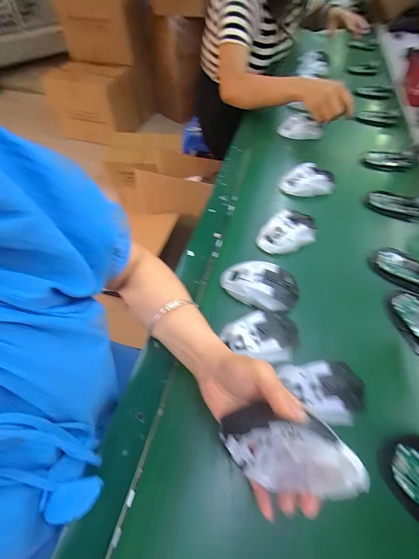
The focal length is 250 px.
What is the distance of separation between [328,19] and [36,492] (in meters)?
1.187

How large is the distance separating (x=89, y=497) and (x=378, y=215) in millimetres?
596

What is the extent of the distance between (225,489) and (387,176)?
0.678 metres

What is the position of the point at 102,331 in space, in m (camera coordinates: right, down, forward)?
(-0.108, 0.052, 0.249)

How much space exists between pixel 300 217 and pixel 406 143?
47.1cm

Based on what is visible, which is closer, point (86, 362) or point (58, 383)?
point (58, 383)

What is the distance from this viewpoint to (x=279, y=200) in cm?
51.2

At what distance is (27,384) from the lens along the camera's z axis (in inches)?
7.32

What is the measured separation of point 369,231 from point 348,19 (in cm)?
72.1

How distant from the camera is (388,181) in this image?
1.757ft

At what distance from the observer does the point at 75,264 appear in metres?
0.211

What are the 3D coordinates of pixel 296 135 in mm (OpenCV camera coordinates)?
(214, -352, 607)

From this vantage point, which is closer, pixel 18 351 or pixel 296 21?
pixel 18 351

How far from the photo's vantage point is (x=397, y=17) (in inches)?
45.03

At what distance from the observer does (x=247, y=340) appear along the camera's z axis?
316 mm

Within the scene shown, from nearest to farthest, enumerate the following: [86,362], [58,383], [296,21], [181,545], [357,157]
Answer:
[58,383], [86,362], [181,545], [357,157], [296,21]

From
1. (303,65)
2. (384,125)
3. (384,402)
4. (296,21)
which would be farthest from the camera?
(303,65)

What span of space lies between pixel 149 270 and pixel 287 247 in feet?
0.760

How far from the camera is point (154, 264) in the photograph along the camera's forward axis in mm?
357

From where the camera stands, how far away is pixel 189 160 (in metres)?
1.225

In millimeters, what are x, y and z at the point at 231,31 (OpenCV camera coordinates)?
(58, -653, 653)

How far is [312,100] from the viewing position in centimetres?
55.3

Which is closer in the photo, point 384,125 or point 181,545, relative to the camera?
point 181,545
